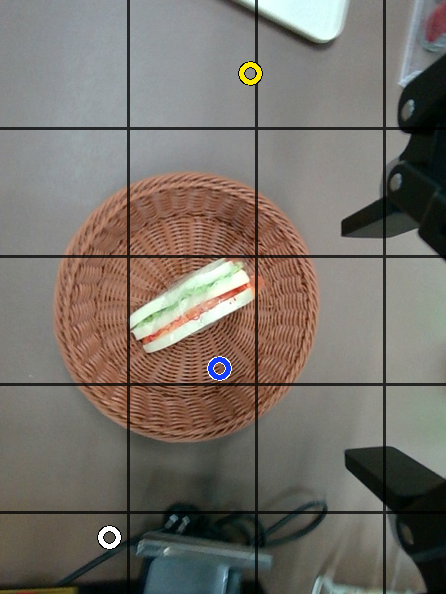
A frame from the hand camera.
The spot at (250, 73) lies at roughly forty-six centimetres from the camera.
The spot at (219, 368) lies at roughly forty-five centimetres from the camera.
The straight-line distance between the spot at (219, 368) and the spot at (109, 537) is twenty-four centimetres.
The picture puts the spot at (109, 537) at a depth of forty-two centimetres.
